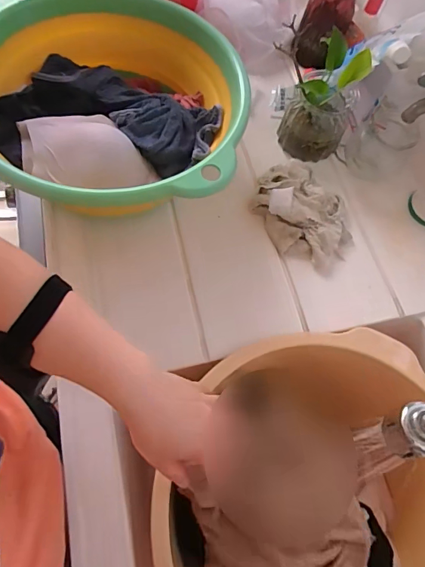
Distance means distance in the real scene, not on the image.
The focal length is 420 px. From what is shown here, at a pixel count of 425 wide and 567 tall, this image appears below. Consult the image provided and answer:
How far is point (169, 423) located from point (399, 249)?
1.438ft

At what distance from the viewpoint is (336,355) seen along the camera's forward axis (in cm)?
54.1

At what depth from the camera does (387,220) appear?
25.27 inches

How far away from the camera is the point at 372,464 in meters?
0.521

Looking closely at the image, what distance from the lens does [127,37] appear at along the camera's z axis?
59.3 cm

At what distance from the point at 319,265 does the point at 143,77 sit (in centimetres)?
40.5

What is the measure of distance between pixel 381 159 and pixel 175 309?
1.323 feet

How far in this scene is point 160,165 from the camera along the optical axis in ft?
1.737

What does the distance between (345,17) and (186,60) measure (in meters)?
0.289

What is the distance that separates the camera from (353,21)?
27.78 inches

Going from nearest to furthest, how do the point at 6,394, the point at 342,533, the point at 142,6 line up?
the point at 6,394, the point at 342,533, the point at 142,6

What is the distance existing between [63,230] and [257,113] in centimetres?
38.5

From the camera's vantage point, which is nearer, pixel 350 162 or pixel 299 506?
pixel 299 506

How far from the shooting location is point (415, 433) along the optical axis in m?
0.416

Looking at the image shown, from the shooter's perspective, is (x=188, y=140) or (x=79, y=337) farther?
(x=188, y=140)

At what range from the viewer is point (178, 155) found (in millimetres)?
526

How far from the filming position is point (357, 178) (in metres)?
0.657

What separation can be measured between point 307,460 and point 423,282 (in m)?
0.290

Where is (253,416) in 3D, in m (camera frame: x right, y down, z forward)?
(0.048, 0.159, 0.539)

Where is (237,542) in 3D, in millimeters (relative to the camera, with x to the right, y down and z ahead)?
(25, 280, 495)

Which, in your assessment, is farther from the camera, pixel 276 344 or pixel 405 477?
pixel 405 477

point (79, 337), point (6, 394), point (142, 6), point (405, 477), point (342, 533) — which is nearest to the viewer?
point (79, 337)

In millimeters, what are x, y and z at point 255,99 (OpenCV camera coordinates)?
(75, -329, 715)
